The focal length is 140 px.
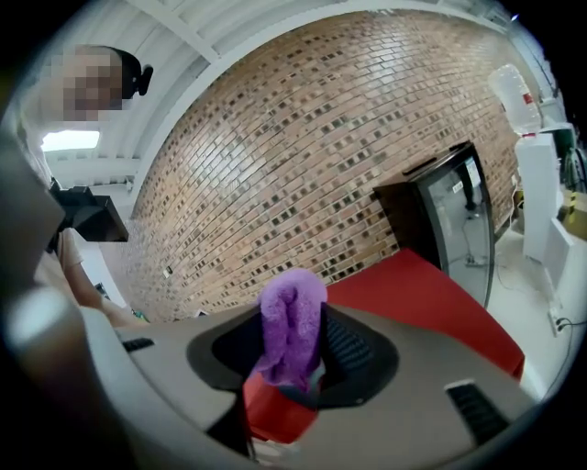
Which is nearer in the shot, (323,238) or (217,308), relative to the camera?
(323,238)

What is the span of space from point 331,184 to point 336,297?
0.616 meters

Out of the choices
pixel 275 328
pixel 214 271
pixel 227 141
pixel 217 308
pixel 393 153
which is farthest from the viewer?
pixel 217 308

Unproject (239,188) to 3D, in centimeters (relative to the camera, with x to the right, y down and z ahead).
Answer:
(-35.8, -30.5, 89.3)

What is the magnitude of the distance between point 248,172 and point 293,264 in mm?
708

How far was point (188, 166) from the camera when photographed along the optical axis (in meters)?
0.932

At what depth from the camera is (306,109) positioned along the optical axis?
0.679 meters

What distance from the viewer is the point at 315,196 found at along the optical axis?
2.669 ft

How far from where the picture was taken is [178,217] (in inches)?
42.64

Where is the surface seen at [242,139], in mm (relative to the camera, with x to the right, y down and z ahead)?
(-333, -634, 799)

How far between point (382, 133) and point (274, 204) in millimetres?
809

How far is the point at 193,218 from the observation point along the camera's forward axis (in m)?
1.043

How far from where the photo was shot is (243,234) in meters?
0.977

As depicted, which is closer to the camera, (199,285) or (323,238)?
(323,238)

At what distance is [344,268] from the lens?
2.921 ft

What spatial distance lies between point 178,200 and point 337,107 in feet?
4.755

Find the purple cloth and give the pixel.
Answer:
(292, 326)

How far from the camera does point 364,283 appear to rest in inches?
21.21
